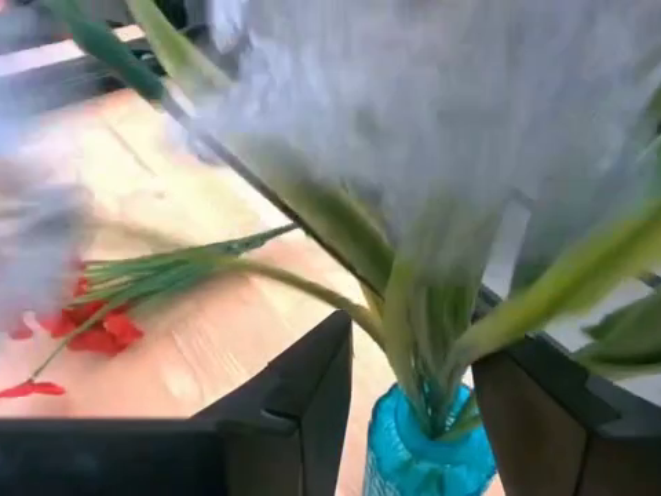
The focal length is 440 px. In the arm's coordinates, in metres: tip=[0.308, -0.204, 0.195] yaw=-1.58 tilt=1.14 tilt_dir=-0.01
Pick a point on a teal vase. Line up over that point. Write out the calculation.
Teal vase: at (417, 466)
Going straight down, the gripper lands at: (398, 450)
Offset right in the image: about 0.006 m
Offset up in the image: about -0.005 m
Image right, in the arm's axes = (cos(yaw), sin(yaw)) = (cos(-1.58), sin(-1.58)) = (-0.009, -1.000)
Image up, in the arm's axes = (-sin(yaw), cos(yaw)) = (1.000, -0.009)
Move = offset right * image right + offset up * image up = 0.006 * (-0.009, -1.000) + (-0.005) * (1.000, -0.009) = (-0.005, -0.006) m
Target = tip + move = (0.308, -0.204) + (-0.005, -0.006) = (0.303, -0.210) m
Length of the move = sqrt((-0.005)^2 + (-0.006)^2) = 0.008 m
Already lined up (within 0.02 m)? 0.008 < 0.02, so yes
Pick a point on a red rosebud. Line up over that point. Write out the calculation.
Red rosebud: at (29, 387)
Going straight down, the gripper lands at: (398, 450)
Offset right in the image: about -0.229 m
Offset up in the image: about 0.072 m
Image right, in the arm's axes = (cos(yaw), sin(yaw)) = (cos(-1.58), sin(-1.58)) = (-0.009, -1.000)
Image up, in the arm's axes = (-sin(yaw), cos(yaw)) = (1.000, -0.009)
Move = offset right * image right + offset up * image up = -0.229 * (-0.009, -1.000) + 0.072 * (1.000, -0.009) = (0.074, 0.228) m
Target = tip + move = (0.308, -0.204) + (0.074, 0.228) = (0.382, 0.024) m
Length of the move = sqrt(0.074^2 + 0.228^2) = 0.240 m
Already lined up (within 0.02 m)? 0.240 >= 0.02, so no
